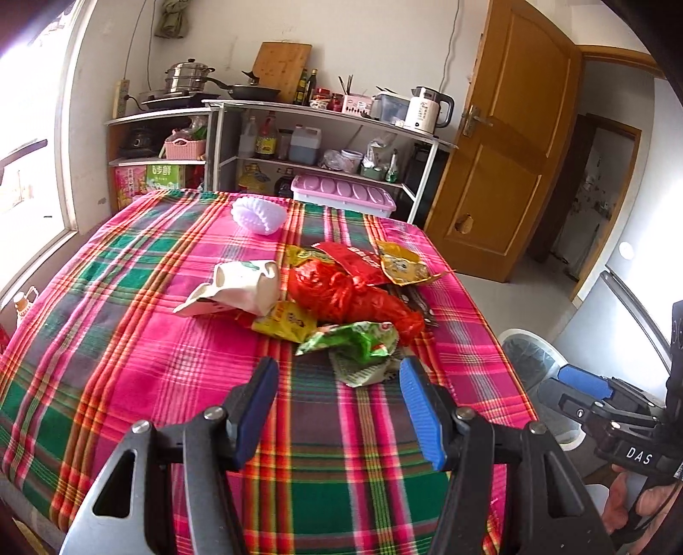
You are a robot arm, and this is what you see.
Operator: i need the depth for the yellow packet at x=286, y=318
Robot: around 9.0 inches
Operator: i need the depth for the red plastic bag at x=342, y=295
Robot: around 8.9 inches
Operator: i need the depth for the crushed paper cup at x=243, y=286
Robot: around 7.6 inches
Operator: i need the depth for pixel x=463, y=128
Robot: around 39.6 inches
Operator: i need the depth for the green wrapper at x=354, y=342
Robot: around 7.6 inches
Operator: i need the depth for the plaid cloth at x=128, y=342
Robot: around 6.9 inches
